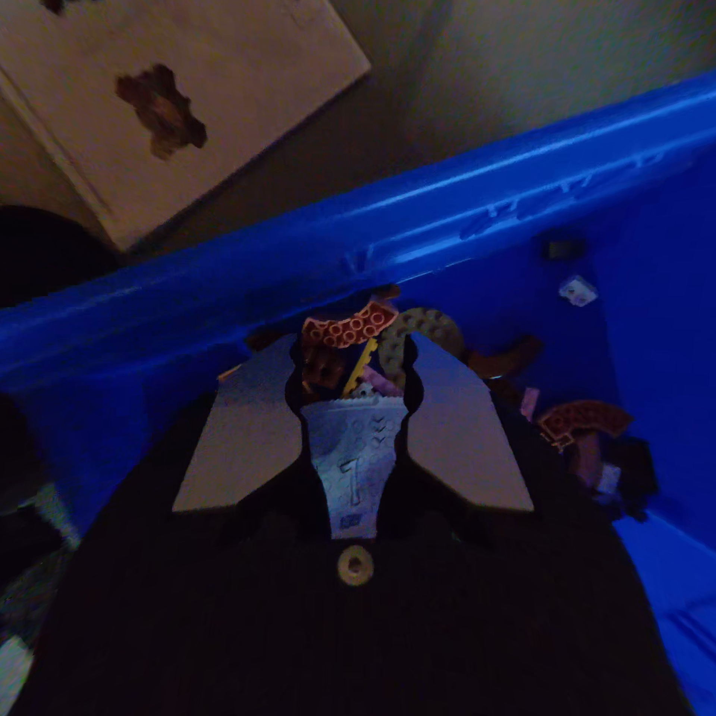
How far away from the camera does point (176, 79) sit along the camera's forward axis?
0.555 feet

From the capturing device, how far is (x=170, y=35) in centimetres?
16.7

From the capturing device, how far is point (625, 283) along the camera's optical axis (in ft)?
0.503

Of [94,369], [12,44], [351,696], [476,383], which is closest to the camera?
[351,696]

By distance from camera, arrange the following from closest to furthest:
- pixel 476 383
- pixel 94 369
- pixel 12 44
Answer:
pixel 476 383, pixel 94 369, pixel 12 44

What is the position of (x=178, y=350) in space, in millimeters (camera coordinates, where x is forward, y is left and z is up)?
(149, 89, 4)

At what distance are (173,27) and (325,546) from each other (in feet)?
0.865

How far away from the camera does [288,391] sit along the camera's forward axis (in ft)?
0.304

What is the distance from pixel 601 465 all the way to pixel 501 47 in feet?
0.810

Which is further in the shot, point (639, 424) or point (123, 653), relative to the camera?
point (639, 424)

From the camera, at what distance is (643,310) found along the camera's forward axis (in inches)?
5.91

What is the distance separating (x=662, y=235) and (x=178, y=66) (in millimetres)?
262

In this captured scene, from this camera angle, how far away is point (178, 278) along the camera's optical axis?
0.071 metres

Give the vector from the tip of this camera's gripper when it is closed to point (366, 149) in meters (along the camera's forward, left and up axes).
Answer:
(0.031, -0.006, 0.110)

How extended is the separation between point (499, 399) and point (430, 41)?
0.680ft

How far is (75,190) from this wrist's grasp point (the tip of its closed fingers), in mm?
185

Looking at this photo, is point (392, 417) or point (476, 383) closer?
point (476, 383)

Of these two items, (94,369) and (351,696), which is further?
(94,369)

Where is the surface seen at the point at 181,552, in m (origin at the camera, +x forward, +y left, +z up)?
(0.054, 0.032, -0.035)

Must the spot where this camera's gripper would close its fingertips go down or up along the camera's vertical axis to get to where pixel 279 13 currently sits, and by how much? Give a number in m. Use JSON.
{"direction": "up", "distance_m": 0.181}

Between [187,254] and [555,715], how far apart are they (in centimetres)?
9.6

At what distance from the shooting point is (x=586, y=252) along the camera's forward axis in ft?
0.545

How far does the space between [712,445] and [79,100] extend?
0.374 m

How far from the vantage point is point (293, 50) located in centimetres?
16.9

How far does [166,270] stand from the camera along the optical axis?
6.7 cm

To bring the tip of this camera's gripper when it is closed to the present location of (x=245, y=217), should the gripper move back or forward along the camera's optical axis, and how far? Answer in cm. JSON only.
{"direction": "forward", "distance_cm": 3.3}

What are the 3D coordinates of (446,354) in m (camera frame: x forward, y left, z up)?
(0.109, -0.032, 0.001)
